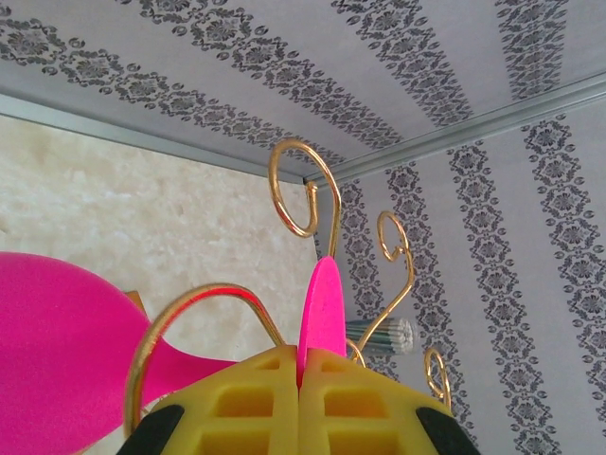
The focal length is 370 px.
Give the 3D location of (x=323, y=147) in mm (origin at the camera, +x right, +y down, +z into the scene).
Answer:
(53, -165, 742)

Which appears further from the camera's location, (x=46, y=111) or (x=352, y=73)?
(x=352, y=73)

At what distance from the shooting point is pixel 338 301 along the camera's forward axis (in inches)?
5.16

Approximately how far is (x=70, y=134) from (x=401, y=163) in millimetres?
617

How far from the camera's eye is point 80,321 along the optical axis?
0.120m

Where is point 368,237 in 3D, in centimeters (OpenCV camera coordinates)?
(16.3, 1.5, 84.4)

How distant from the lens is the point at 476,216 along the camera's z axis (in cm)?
72.2

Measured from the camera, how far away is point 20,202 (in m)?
0.370

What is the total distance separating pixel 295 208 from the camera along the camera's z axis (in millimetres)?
808

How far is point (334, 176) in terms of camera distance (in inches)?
34.04

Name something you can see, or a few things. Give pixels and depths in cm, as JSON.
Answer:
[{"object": "bowl", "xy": [58, 352], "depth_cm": 11.3}]

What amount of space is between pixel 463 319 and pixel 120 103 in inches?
27.46

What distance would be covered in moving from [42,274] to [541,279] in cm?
75.4

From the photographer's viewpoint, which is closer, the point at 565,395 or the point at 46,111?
the point at 46,111

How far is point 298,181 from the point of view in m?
0.854

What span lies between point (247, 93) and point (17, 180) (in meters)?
0.282

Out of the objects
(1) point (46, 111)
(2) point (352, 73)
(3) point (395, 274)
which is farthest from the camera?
(3) point (395, 274)

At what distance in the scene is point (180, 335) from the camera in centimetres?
49.3
